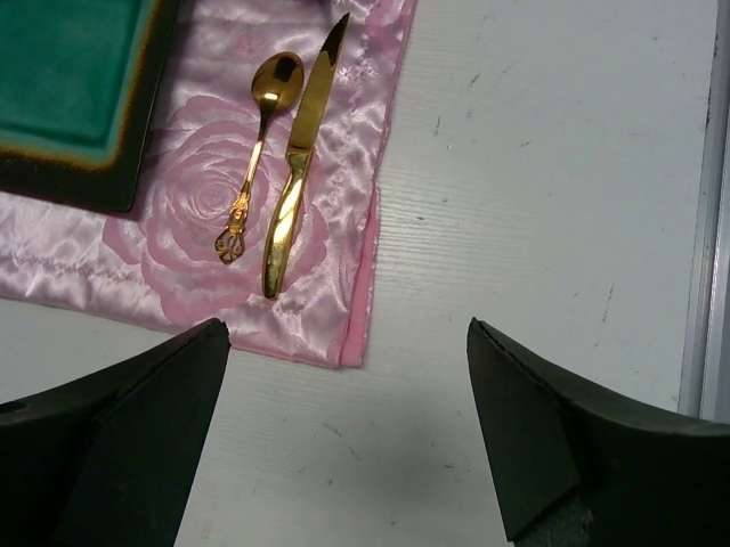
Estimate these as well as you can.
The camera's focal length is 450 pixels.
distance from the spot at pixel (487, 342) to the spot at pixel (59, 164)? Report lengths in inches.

That's roughly 13.2 inches.

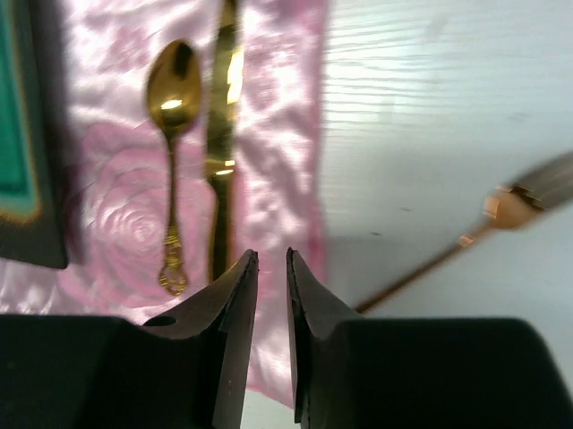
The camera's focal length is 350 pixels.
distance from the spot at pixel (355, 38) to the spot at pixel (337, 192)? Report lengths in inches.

That's roughly 3.2 inches.

